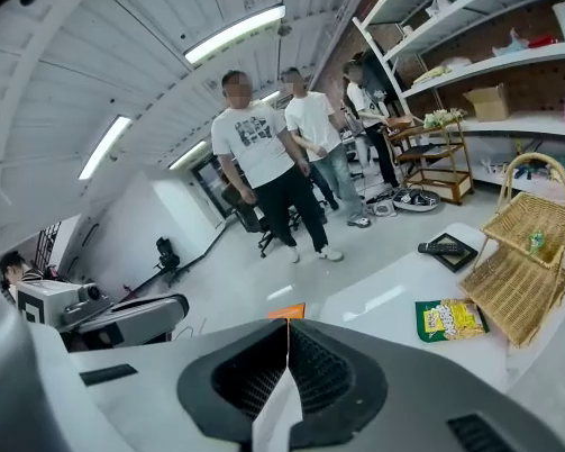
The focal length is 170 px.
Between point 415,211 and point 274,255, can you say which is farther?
point 274,255

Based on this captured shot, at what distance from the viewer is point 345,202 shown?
1.687m

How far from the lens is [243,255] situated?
109.90 inches

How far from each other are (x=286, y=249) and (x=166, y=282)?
365.2 cm

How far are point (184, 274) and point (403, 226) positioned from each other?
452.3cm

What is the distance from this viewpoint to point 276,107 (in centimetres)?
496.8

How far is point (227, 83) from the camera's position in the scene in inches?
36.90

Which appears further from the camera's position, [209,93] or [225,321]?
[209,93]

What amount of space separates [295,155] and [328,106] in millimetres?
759

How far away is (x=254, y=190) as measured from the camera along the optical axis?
4.203ft

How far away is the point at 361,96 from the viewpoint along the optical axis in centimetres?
143.7

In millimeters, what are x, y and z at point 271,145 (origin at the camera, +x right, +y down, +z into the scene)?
(-81, -569, 1143)

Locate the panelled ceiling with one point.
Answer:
(139, 33)

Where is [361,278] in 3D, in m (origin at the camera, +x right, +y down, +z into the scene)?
(0.558, 0.368, 1.098)

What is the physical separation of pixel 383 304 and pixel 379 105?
2004 mm

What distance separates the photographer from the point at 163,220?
378.9 centimetres

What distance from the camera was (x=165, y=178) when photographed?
4.162 m

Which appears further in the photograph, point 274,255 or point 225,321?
point 274,255
